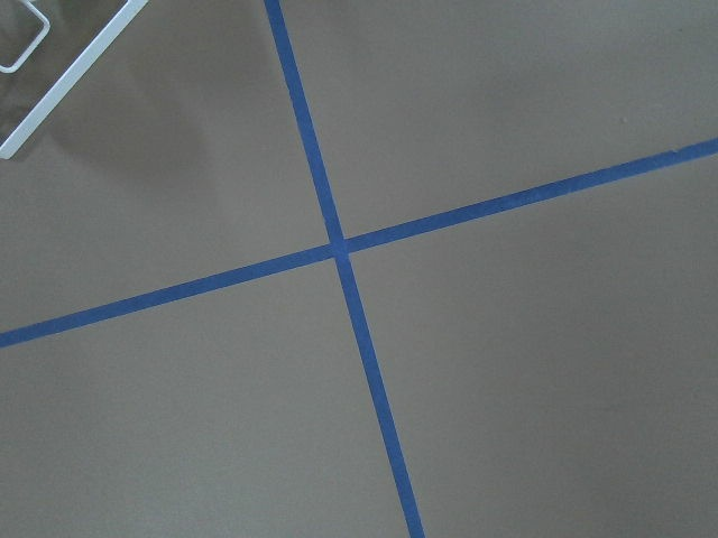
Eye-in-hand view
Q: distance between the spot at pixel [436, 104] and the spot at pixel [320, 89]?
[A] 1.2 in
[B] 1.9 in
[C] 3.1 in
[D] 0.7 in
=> C
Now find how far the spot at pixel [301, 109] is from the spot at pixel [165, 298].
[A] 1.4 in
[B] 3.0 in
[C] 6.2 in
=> C
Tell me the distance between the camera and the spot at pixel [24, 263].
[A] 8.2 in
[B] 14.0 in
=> B
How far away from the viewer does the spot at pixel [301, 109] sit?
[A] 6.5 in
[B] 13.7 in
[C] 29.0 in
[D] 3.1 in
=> B
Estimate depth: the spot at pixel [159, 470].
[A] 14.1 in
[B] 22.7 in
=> A
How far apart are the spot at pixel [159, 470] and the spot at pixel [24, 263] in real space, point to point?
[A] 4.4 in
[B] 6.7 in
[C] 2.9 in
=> B
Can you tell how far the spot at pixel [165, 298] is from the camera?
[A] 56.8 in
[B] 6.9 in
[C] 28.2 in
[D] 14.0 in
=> D
